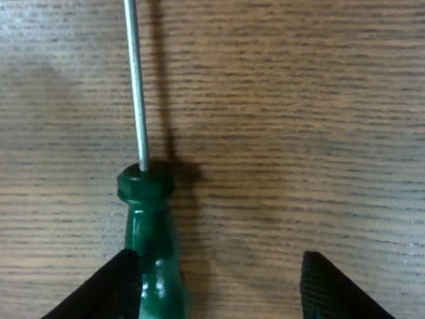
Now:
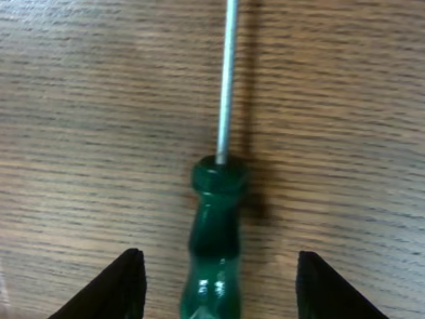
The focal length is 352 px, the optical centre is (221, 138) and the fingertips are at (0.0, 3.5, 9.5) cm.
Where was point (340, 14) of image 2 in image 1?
[236, 17]
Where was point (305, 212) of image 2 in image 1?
[236, 208]
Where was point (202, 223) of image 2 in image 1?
[134, 229]
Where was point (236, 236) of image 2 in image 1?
[170, 238]
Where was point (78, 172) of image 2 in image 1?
[16, 192]
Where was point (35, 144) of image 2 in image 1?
out of view
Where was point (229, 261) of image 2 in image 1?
[166, 262]
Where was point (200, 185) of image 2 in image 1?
[126, 194]
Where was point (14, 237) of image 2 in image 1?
out of view
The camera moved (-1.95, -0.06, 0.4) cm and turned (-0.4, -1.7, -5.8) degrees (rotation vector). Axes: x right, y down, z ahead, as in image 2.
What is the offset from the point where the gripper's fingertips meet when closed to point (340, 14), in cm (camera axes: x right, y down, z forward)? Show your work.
In image 1: (236, 17)
Lens distortion: small
Without the rotation = (236, 17) rotated by (0.4, 1.7, 5.8) degrees = (259, 17)
Parallax in x = 259 - 340 = -81 px
Pixels from centre = 259 - 221 = 38 px
Depth = (focal length * move right - pixels from centre * move ahead) / parallax = (352 * (-1.95) - 38 * 0.4) / (-81) = (-686.4 - 15.2) / (-81) = -701.6 / (-81) = 8.7 cm
Right of the camera = (x - centre x) * depth / focal length = (340 - 221) * 8.7 / 352 = 2.9 cm
Down from the camera = (y - centre y) * depth / focal length = (14 - 138) * 8.7 / 352 = -3.1 cm
Offset = (right, down, depth) - fingertips = (2.9, -3.1, 8.7) - (0.0, 3.5, 9.5) = (2.9, -6.6, -0.8) cm
Is that point where the fingertips would close? no
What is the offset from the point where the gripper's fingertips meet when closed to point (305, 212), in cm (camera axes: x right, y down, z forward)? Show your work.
In image 1: (236, 208)
Lens distortion: small
Without the rotation = (236, 208) rotated by (0.4, 1.7, 5.8) degrees = (239, 207)
Parallax in x = 239 - 305 = -66 px
Pixels from centre = 239 - 221 = 18 px
Depth = (focal length * move right - pixels from centre * move ahead) / parallax = (352 * (-1.95) - 18 * 0.4) / (-66) = (-686.4 - 7.2) / (-66) = -693.6 / (-66) = 10.5 cm
Right of the camera = (x - centre x) * depth / focal length = (305 - 221) * 10.5 / 352 = 2.5 cm
Down from the camera = (y - centre y) * depth / focal length = (212 - 138) * 10.5 / 352 = 2.2 cm
Offset = (right, down, depth) - fingertips = (2.5, 2.2, 10.5) - (0.0, 3.5, 9.5) = (2.5, -1.3, 1.0) cm
Is that point where the fingertips would close? maybe
